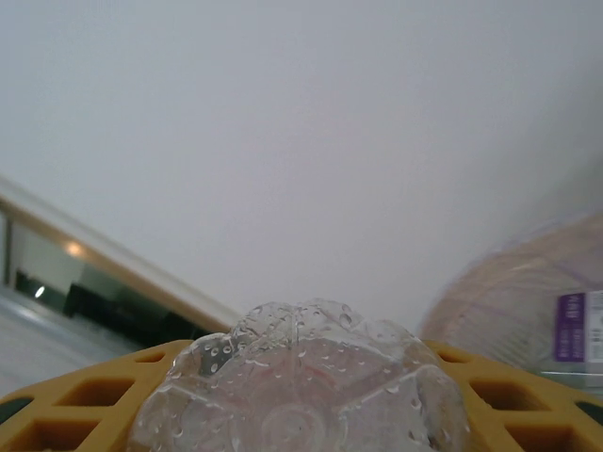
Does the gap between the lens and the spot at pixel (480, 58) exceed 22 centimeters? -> Yes
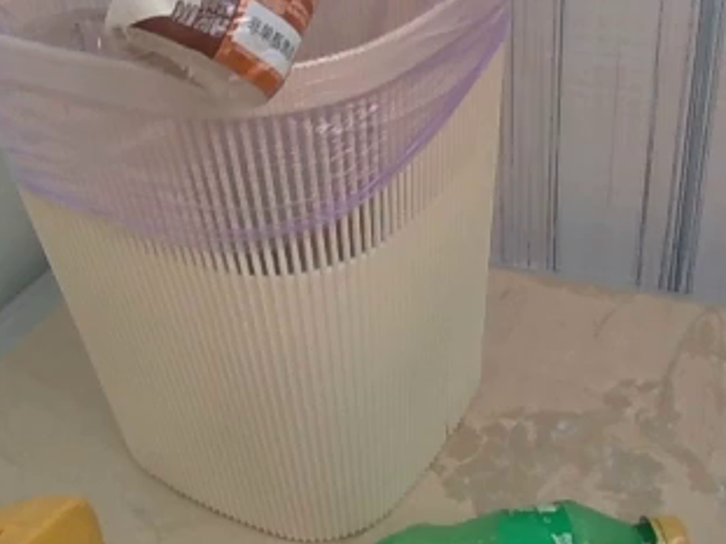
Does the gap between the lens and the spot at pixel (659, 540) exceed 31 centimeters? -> Yes
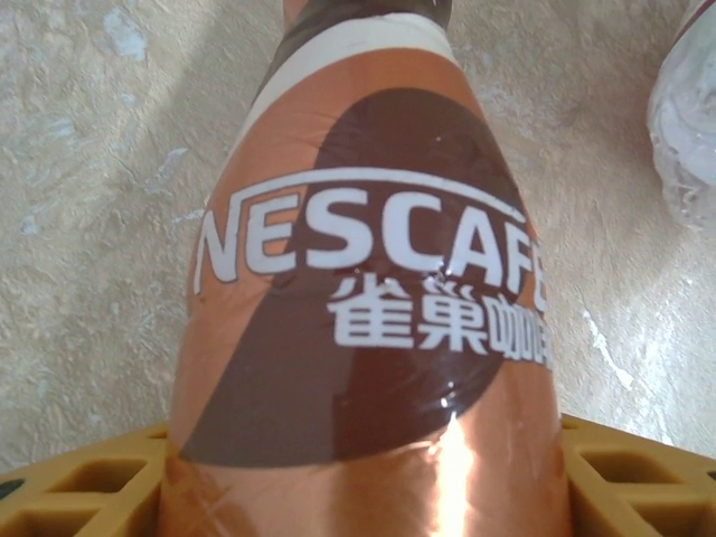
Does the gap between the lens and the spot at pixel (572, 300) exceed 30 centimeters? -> No
